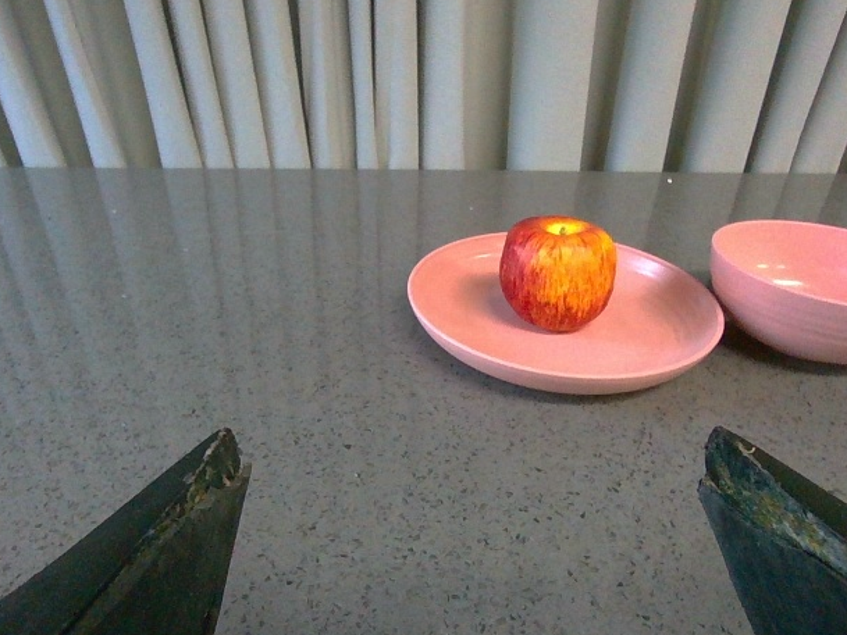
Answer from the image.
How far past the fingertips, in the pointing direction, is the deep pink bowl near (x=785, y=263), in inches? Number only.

11.1

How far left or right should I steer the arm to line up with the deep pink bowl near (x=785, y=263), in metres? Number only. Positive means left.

-0.258

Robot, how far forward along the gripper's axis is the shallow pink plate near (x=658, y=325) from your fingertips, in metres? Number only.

0.228

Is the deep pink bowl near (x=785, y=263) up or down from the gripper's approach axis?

down

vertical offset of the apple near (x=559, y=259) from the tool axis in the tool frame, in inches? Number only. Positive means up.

-2.4

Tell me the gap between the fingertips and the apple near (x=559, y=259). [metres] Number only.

0.236

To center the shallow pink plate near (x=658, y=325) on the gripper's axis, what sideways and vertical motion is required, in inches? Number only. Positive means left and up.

(-5.9, -4.4)

